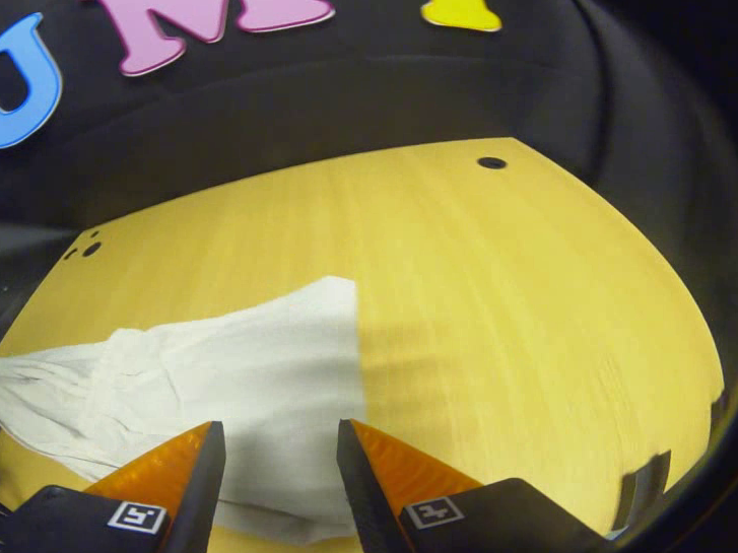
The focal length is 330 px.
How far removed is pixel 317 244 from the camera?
17.15 inches

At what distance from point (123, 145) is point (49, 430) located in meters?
0.585

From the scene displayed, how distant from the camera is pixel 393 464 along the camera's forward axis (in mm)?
107

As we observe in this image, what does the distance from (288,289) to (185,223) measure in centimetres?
35.2

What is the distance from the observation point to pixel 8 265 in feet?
1.543

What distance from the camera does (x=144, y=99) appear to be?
392 millimetres

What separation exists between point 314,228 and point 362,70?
34.8 centimetres

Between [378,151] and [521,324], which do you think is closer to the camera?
[521,324]

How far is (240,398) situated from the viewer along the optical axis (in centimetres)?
23.6

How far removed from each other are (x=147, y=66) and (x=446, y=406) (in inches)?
26.07

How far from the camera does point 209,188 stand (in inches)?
24.94

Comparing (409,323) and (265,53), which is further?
(265,53)

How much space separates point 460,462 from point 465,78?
0.686m

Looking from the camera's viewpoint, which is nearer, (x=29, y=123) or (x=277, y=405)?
(x=277, y=405)

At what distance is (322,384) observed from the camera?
0.248 m

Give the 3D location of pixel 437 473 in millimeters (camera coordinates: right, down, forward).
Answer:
(31, 80, 99)

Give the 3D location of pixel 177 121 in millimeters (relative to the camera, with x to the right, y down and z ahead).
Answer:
(-324, -335, 458)

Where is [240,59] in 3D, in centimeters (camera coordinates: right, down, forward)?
(-17.5, -41.5, 39.6)

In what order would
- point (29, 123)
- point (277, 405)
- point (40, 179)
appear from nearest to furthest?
point (277, 405) → point (29, 123) → point (40, 179)

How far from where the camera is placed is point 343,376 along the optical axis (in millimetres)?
254

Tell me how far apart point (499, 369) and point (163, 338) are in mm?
334

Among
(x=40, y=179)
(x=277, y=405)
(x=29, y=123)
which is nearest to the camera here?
(x=277, y=405)

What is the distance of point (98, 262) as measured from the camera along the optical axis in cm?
51.6
